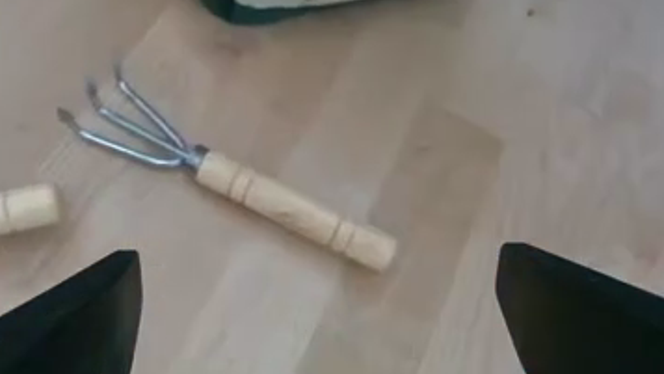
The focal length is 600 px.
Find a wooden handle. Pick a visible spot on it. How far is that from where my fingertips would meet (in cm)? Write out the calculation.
Where the fingertips would meet: at (315, 268), depth ≈ 11.0 cm
Wooden handle: at (227, 177), depth ≈ 26.7 cm
Ahead = object depth - fingertip depth = 26.7 - 11.0 = 15.7 cm
Right of the fingertips ≈ -2.4 cm
Down from the fingertips ≈ -1.2 cm
Distance = √(ahead² + right² + down²) = √(15.7² + (-2.4)² + (-1.2)²) = 15.9 cm
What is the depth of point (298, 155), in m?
0.289
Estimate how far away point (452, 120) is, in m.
0.313
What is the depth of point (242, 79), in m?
0.301
